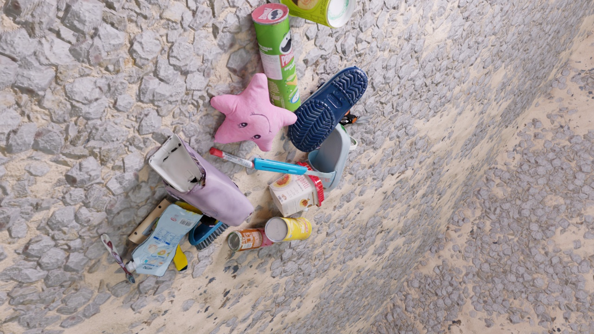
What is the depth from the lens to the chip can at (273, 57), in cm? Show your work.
Edges: (269, 3), (282, 108)
Actual span parallel to the image plane ≈ 22.0 cm
Span in the image = √((282 − 269)² + (108 − 3)²) = 106 px
Focal length ≈ 430 px
Depth = focal length × actual span / span in the image = 430 × 22.0 / 106 = 89.2 cm
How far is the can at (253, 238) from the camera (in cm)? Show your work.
Edges: (227, 243), (267, 236)
Actual span parallel to the image plane ≈ 11.3 cm
Span in the image = √((267 − 227)² + (243 − 236)²) = 41 px
Depth = focal length × actual span / span in the image = 430 × 11.3 / 41 = 118.5 cm
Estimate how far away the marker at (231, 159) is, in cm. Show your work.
Edges: (209, 150), (254, 166)
Actual span parallel to the image plane ≈ 11.1 cm
Span in the image = √((254 − 209)² + (166 − 150)²) = 48 px
Depth = focal length × actual span / span in the image = 430 × 11.1 / 48 = 99.4 cm
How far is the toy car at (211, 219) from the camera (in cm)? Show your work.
Edges: (238, 186), (204, 224)
Actual span parallel to the image plane ≈ 12.1 cm
Span in the image = √((238 − 204)² + (224 − 186)²) = 51 px
Depth = focal length × actual span / span in the image = 430 × 12.1 / 51 = 102.0 cm
